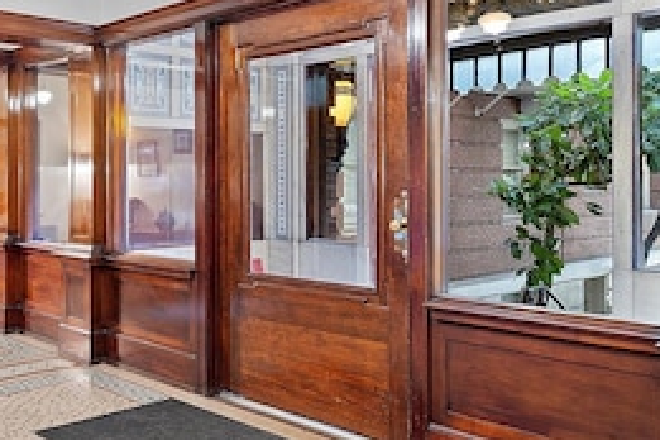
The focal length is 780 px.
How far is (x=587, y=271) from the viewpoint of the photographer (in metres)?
3.41

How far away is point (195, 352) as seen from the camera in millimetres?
4698

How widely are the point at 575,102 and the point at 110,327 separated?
11.0ft

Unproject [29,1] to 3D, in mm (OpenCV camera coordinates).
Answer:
(-1945, -1428, 4739)

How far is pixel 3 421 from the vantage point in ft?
12.9

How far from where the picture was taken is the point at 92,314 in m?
5.26

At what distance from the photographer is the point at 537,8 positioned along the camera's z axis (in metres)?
3.44

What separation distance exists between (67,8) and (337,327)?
2.80 meters

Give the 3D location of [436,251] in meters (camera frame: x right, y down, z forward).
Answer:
(0.43, 0.13, 3.63)

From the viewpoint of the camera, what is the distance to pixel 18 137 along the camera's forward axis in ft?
19.7

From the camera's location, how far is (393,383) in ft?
12.5

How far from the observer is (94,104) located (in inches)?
207

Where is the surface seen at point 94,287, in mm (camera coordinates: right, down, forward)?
(-1637, 475, 5275)

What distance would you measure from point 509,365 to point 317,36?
5.95 feet

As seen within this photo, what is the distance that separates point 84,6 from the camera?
508 cm

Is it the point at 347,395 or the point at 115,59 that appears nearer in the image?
the point at 347,395

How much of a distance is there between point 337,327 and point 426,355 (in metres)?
0.55

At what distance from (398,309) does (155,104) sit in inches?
87.8

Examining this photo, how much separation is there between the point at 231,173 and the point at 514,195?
1.64 metres
